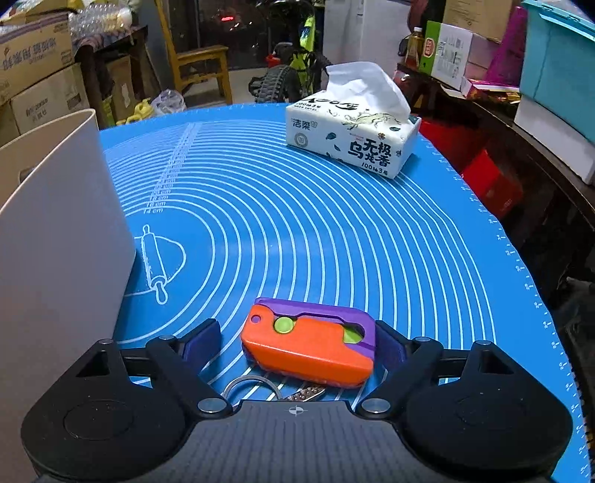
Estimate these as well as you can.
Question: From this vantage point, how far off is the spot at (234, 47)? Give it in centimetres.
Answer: approx. 221.7cm

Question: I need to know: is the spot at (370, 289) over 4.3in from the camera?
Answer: yep

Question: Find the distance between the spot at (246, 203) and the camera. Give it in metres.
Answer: approx. 0.237m

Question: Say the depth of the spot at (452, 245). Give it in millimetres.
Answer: approx. 209mm

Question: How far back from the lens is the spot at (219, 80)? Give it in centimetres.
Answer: approx. 164.4cm

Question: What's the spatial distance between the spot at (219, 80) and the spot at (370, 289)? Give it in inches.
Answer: approx. 81.7in

